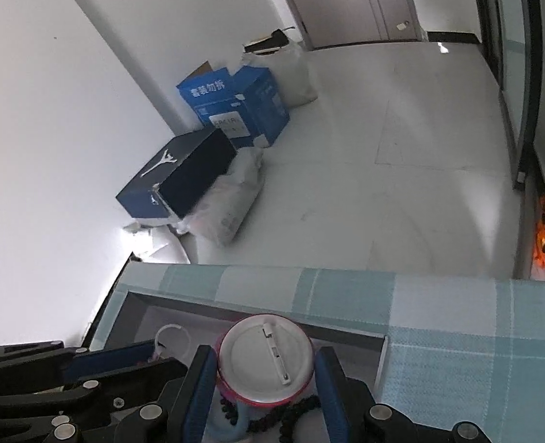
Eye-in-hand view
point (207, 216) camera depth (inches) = 33.3
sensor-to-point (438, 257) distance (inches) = 24.8
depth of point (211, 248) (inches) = 36.6
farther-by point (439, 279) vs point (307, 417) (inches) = 1.1
